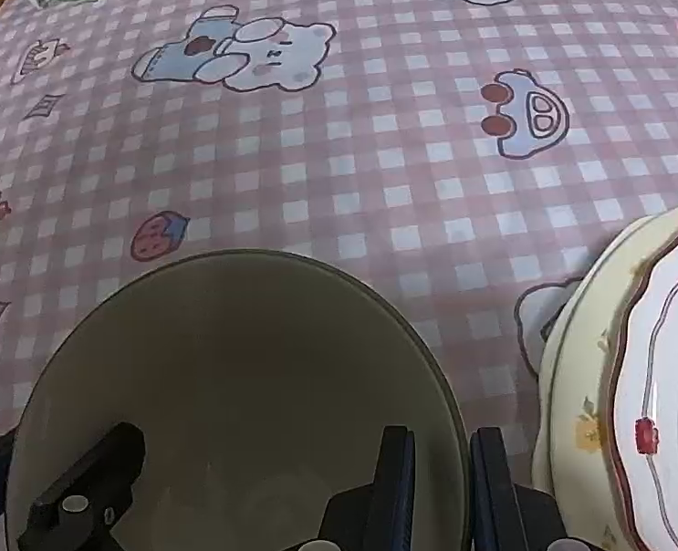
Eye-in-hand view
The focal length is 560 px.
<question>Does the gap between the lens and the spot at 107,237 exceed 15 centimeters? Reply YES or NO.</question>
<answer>YES</answer>
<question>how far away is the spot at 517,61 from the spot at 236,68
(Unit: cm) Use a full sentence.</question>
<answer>A string stretched from the spot at 236,68 to the spot at 517,61 would measure 16.9 centimeters.</answer>
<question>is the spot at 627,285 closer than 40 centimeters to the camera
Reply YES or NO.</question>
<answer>YES</answer>
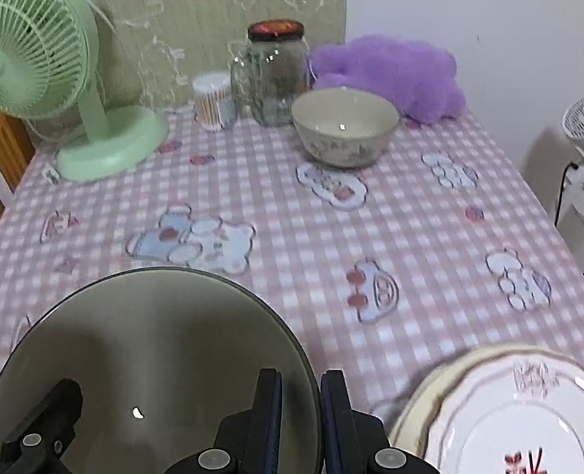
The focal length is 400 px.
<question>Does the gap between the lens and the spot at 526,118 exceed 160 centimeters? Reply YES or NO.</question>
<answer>NO</answer>
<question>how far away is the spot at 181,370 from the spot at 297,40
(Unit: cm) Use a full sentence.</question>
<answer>A string stretched from the spot at 297,40 to the spot at 181,370 would measure 43.7 centimeters.</answer>
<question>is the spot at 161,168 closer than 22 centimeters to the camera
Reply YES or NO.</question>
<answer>NO</answer>
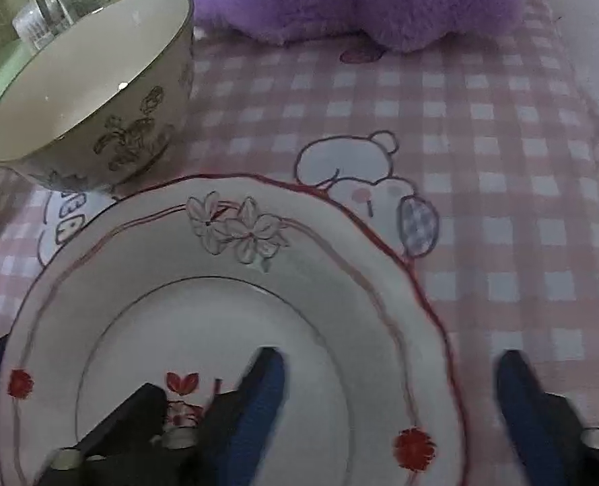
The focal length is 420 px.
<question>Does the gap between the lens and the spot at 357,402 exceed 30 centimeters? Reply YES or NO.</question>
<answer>NO</answer>
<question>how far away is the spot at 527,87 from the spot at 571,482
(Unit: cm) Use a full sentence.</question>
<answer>A string stretched from the spot at 571,482 to the spot at 527,87 would measure 20.2 centimeters.</answer>
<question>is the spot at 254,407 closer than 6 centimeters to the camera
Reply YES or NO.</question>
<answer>NO</answer>
